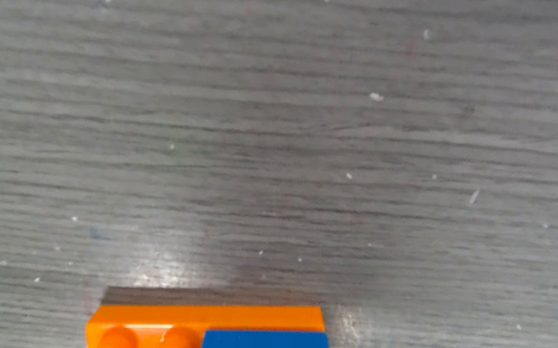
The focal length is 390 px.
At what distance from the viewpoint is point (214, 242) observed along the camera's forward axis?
104 mm

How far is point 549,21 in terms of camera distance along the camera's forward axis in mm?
93

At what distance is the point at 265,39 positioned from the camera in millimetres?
94

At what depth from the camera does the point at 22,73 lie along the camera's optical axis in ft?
0.318

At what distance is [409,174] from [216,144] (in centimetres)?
5.0

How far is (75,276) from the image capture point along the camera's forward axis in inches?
4.22

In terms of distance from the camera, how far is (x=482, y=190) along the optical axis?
10.1cm

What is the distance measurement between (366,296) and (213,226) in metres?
0.046

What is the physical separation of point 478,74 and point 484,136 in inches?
0.56

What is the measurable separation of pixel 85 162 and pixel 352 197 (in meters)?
0.069

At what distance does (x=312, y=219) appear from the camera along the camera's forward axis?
0.337 feet

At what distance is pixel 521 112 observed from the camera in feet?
0.318

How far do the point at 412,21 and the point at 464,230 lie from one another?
5.1 cm

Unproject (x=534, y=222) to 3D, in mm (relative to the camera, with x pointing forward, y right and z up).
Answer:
(102, 67, -12)

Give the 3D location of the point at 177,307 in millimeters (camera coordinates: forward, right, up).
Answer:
(106, -28, -35)

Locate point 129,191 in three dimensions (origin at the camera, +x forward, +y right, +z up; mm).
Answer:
(102, -39, -5)

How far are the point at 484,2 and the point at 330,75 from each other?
0.124 ft

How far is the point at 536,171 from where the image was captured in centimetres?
9.9
